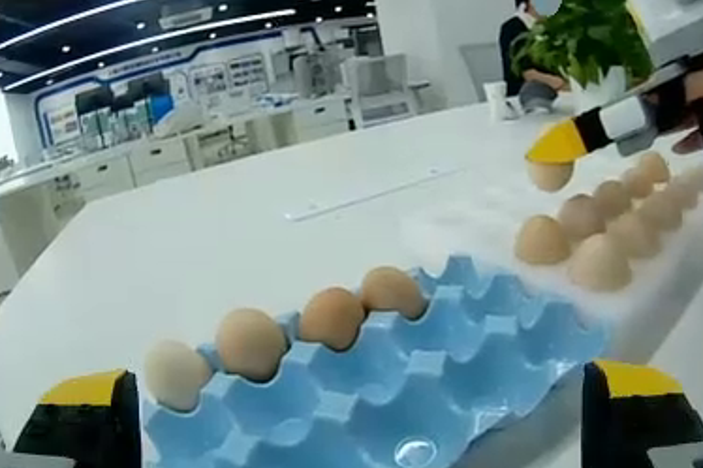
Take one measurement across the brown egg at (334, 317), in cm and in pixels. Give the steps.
Actual size ≈ 3.3 cm
Edge pixels: (304, 308), (360, 325)
Size in the image = √((360 - 304)² + (325 - 308)²) = 59 px
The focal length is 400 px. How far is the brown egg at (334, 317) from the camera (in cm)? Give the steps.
Distance from the camera = focal length × actual size / size in the image = 400 × 3.3 / 59 = 22.4 cm
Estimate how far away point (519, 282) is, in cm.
23.8
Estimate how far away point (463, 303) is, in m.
0.23
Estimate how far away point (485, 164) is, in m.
0.63
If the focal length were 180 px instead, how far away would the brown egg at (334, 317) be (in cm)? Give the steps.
Distance from the camera = focal length × actual size / size in the image = 180 × 3.3 / 59 = 10.1 cm
